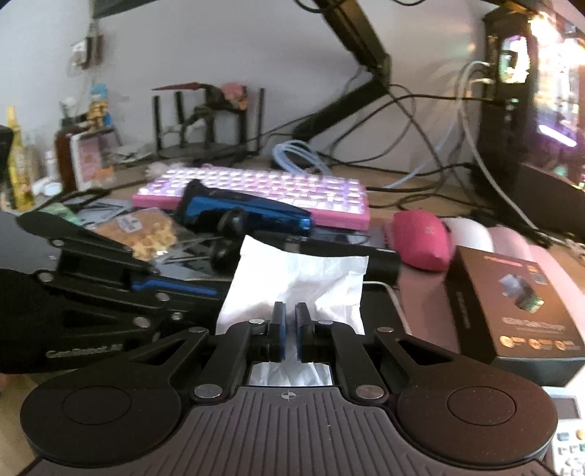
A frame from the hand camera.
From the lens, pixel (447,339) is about 17 cm away.
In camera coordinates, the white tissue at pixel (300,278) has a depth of 18 cm.
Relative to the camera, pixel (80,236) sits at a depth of 13 cm.
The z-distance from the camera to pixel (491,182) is 38 cm.
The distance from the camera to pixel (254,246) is 18 cm.
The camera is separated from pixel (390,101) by 48 cm.
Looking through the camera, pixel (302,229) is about 26 cm away.
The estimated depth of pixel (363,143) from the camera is 57 cm.
